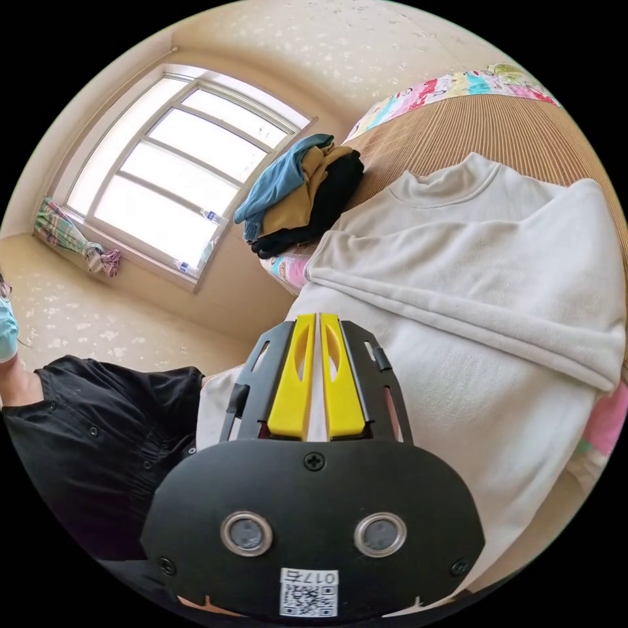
Depth comparison between the point at (220, 307) and the point at (377, 197): which is farther?
[A] the point at (220, 307)
[B] the point at (377, 197)
=> [A] the point at (220, 307)
Tell me how far into the scene the point at (179, 217) sits, measured from the camera.
[A] 0.682 m
[B] 0.404 m
[C] 1.152 m
[D] 1.946 m
=> [C] 1.152 m
The point at (191, 203) vs the point at (208, 464), which is nearer the lens?
[A] the point at (191, 203)
[B] the point at (208, 464)
=> [B] the point at (208, 464)
distance camera the point at (254, 170)
[A] 1.253 m
[B] 6.006 m
[C] 2.743 m
[D] 13.149 m
=> [A] 1.253 m
The point at (191, 203) and the point at (254, 170): distance?
[A] 0.621 m
[B] 0.874 m
[C] 0.441 m
=> [A] 0.621 m
is the point at (263, 297) closer than 3 m to the camera
[A] Yes
[B] No
=> [A] Yes
